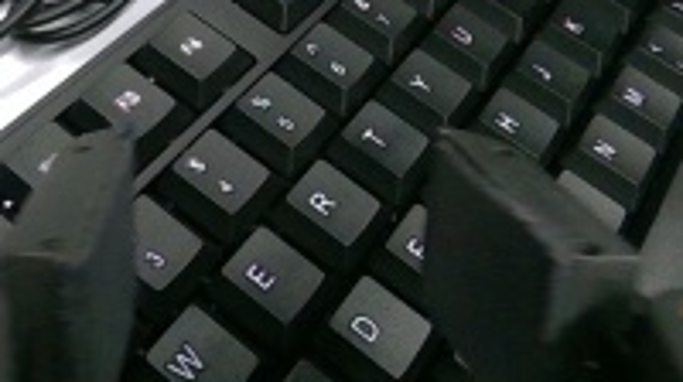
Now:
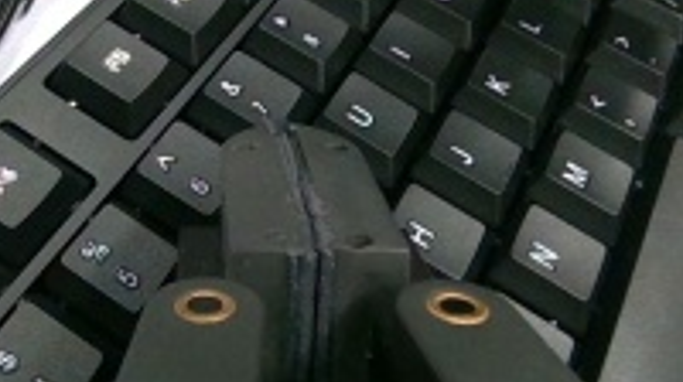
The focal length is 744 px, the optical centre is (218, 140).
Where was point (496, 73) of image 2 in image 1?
[572, 16]
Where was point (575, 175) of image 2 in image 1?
[633, 97]
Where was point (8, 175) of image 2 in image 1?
[195, 44]
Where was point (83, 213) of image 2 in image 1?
[252, 76]
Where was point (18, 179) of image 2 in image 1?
[203, 47]
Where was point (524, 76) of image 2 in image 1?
[595, 23]
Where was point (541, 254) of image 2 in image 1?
[602, 147]
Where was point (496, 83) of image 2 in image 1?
[572, 24]
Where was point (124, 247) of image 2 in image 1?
[284, 102]
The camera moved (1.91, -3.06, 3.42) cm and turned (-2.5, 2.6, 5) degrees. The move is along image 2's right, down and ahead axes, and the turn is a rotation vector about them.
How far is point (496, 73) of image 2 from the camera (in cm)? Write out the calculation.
In image 1: (572, 16)
Lens distortion: small
Without the rotation = (572, 16) rotated by (2.5, -2.6, -5) degrees = (521, -43)
Parallax in y = -43 − 73 = -116 px
Pixels from centre = -43 − 140 = -183 px
Depth = (focal length × move down − pixels from centre × move ahead) ÷ parallax = (744 × (-3.06) − (-183) × 3.42) ÷ (-116) = (-2276.64 − (-625.86)) ÷ (-116) = -1650.78 ÷ (-116) = 14.2 cm
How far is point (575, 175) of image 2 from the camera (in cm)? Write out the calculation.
In image 1: (633, 97)
Lens distortion: small
Without the rotation = (633, 97) rotated by (2.5, -2.6, -5) degrees = (585, 32)
Parallax in y = 32 − 175 = -143 px
Pixels from centre = 32 − 140 = -108 px
Depth = (focal length × move down − pixels from centre × move ahead) ÷ parallax = (744 × (-3.06) − (-108) × 3.42) ÷ (-143) = (-2276.64 − (-369.36)) ÷ (-143) = -1907.28 ÷ (-143) = 13.3 cm
